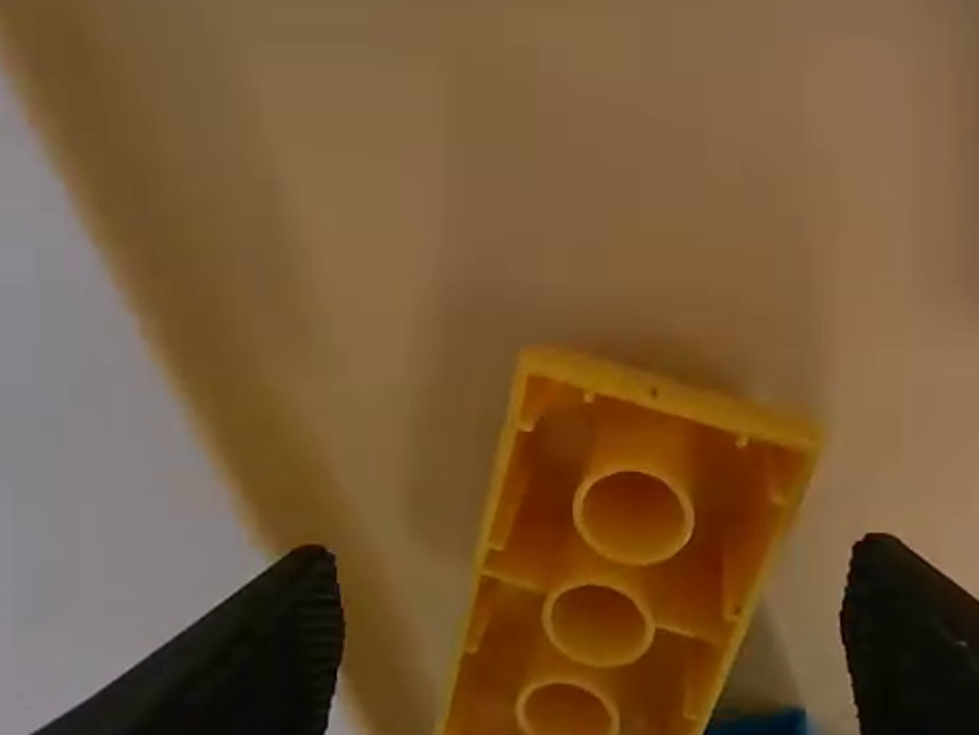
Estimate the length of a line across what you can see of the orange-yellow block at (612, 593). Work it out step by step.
Actual size ≈ 3.2 cm
Opposite edges: (476, 561), (746, 626)
Apparent size = √((746 - 476)² + (626 - 561)²) = 278 px
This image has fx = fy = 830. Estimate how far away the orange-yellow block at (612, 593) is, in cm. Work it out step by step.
Distance = focal length · actual size / apparent size = 830 · 3.2 / 278 = 9.6 cm
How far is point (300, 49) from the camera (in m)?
0.101
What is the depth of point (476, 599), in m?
0.101
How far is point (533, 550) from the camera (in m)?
0.099
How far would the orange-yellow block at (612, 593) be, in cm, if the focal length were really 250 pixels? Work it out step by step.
Distance = focal length · actual size / apparent size = 250 · 3.2 / 278 = 2.9 cm
